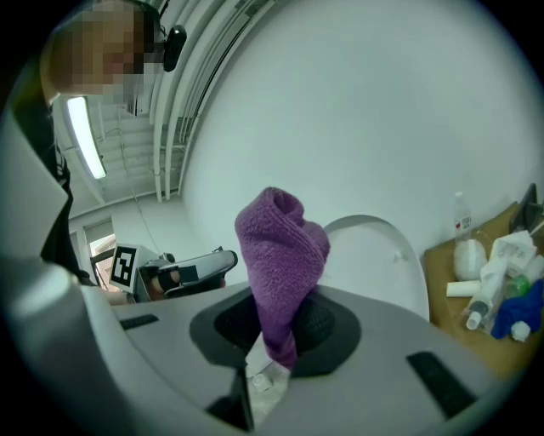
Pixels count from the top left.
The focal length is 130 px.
<question>Depth comparison between the cloth at (280,251) and the spot at (160,166): which is farther?</question>
<answer>the spot at (160,166)</answer>
<question>Which is nearer to the camera, would you say: the spot at (376,116) or the spot at (291,278)?</question>
<answer>the spot at (291,278)</answer>
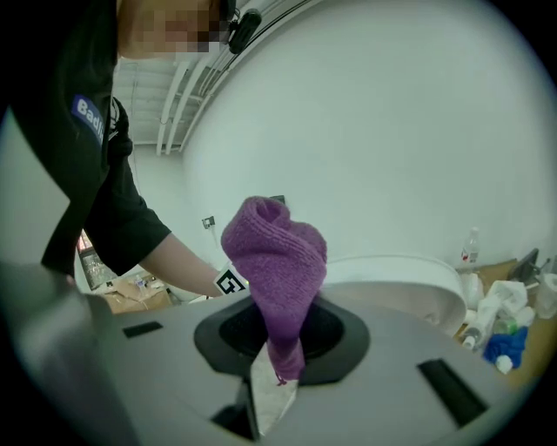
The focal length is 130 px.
<question>Depth comparison between the cloth at (274,253) and the spot at (387,253): which is farther?</question>
<answer>the spot at (387,253)</answer>
<question>Which is nearer to the camera, would you say: the spot at (327,229) or the spot at (246,114)?</question>
<answer>the spot at (327,229)</answer>
